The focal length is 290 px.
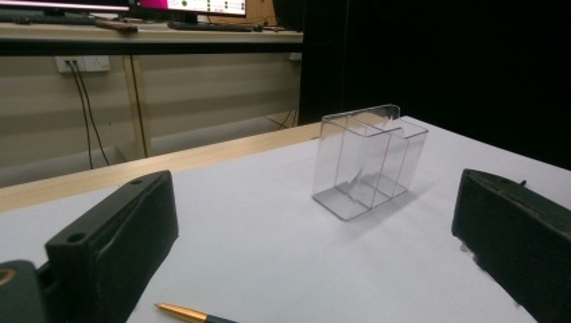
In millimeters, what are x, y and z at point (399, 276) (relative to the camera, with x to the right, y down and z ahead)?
(100, 100, 252)

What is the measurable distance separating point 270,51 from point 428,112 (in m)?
0.72

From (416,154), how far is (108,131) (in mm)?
1346

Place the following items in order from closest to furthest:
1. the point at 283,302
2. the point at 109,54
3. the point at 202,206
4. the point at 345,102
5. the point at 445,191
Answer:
the point at 283,302, the point at 202,206, the point at 445,191, the point at 109,54, the point at 345,102

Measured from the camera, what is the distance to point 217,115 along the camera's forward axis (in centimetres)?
165.8

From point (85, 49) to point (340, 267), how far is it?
0.96m

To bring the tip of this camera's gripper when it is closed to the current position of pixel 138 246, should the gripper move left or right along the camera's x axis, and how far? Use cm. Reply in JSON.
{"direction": "left", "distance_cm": 4.3}

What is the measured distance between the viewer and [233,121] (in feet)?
5.74

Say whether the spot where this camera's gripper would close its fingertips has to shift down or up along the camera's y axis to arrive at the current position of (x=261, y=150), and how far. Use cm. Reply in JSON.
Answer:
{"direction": "up", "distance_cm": 2.5}

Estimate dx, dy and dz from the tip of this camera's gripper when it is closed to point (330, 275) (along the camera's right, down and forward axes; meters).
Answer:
(0.028, 0.090, 0.134)

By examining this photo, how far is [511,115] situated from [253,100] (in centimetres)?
128.3

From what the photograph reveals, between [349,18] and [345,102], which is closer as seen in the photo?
[349,18]

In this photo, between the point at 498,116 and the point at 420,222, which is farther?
the point at 498,116

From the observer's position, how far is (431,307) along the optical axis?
8.92 inches

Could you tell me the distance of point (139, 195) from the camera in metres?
0.06

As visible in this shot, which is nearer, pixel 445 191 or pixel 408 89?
pixel 445 191

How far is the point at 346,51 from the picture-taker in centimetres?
148.2

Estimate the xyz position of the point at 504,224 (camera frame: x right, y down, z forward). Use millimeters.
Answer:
(48, 14, 63)

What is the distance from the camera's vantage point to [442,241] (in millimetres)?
298

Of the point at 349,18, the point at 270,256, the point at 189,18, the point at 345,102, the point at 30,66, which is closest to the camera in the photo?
the point at 270,256

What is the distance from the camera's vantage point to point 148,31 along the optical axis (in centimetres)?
119.6

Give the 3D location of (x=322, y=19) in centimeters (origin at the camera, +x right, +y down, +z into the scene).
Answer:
(17.5, -65.3, 133.9)

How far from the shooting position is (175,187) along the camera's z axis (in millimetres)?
343

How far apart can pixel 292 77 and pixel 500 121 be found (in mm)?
1271

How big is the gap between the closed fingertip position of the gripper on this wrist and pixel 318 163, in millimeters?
212

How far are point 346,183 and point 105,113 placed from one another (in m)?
1.29

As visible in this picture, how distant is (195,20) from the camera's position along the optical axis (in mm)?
1763
